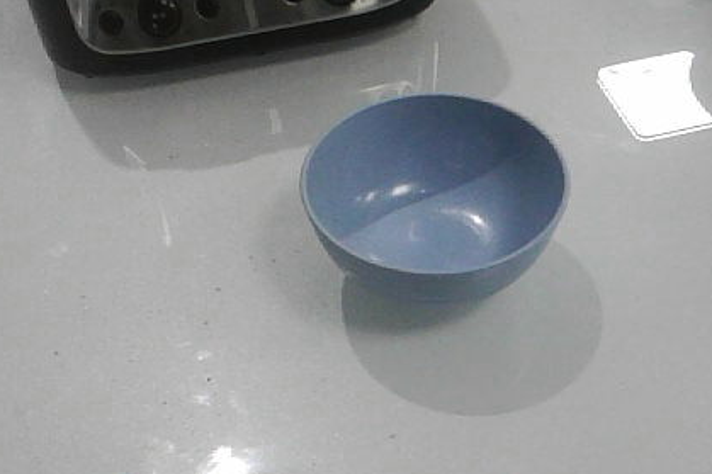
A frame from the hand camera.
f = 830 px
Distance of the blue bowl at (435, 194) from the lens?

roughly 48.1 cm

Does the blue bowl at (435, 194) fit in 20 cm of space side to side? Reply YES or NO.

YES

